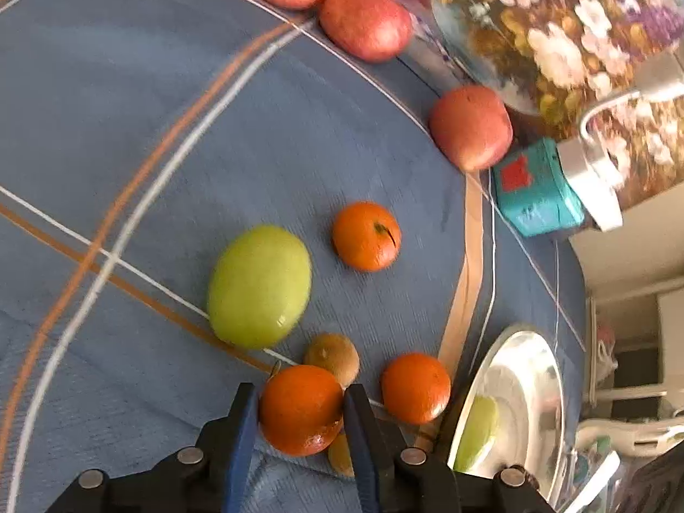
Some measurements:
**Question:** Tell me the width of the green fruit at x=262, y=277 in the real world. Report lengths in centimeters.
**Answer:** About 3.9 centimeters across.

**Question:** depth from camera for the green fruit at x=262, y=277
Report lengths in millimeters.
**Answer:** Roughly 123 millimeters.

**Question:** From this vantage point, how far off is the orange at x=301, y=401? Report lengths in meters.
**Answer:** The orange at x=301, y=401 sits about 0.113 meters away.

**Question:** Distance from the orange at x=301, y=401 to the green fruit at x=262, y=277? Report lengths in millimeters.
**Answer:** Approximately 47 millimeters.

